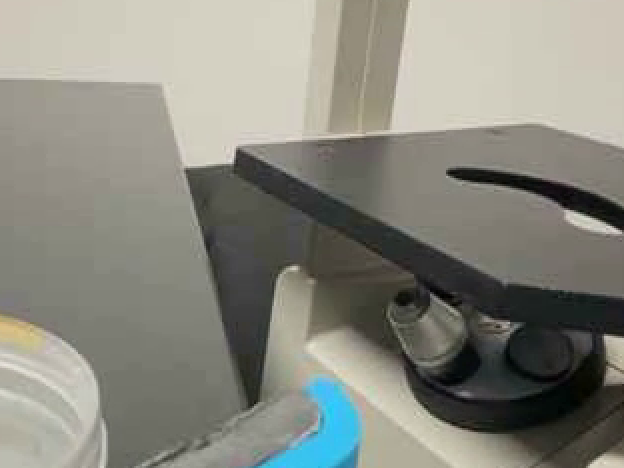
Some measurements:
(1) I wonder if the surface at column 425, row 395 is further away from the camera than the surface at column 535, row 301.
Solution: Yep
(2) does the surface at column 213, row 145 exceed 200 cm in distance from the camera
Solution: Nope
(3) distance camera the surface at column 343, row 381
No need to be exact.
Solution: About 38 cm
